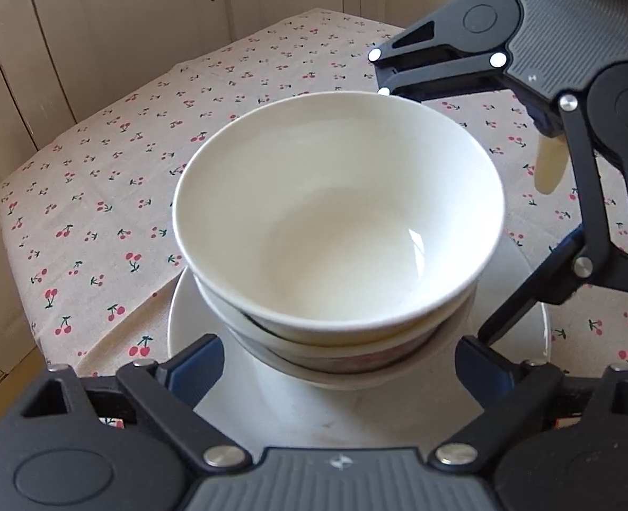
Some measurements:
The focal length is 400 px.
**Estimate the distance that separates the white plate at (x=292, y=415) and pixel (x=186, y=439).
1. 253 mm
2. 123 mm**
2. 123 mm

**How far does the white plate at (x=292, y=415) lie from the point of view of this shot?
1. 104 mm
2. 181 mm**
2. 181 mm

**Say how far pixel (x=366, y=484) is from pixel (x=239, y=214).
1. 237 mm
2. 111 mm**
2. 111 mm

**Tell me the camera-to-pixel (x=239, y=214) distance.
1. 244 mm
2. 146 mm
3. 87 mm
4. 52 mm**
2. 146 mm

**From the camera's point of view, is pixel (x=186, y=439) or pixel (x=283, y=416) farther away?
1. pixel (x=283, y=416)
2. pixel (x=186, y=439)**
1. pixel (x=283, y=416)

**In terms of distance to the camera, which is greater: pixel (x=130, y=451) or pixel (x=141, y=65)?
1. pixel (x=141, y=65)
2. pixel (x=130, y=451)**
1. pixel (x=141, y=65)

